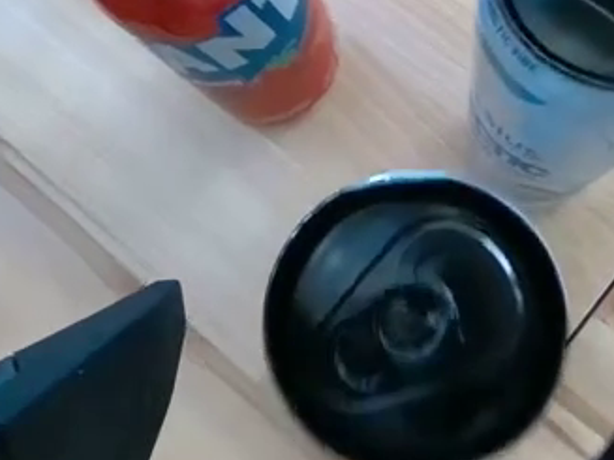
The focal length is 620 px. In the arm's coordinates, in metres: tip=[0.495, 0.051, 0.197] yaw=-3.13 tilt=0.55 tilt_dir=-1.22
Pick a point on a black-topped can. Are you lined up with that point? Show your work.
Black-topped can: at (415, 312)
Spot straight below the gripper: (426, 313)
Offset right in the image ≈ -0.002 m
Offset up in the image ≈ 0.000 m
Image right, in the arm's axes = (cos(yaw), sin(yaw)) = (cos(-3.13), sin(-3.13)) = (-1.000, -0.012)
Image up, in the arm's axes = (-sin(yaw), cos(yaw)) = (0.012, -1.000)
Move = offset right × image right + offset up × image up = -0.002 × (-1.000, -0.012) + 0.000 × (0.012, -1.000) = (0.002, 0.000) m
New position = tip + move = (0.495, 0.051) + (0.002, 0.000) = (0.497, 0.051) m
Length of the move = √(0.002² + 0.000²) = 0.002 m
Lined up (within 0.02 m)? 0.002 < 0.02, so yes
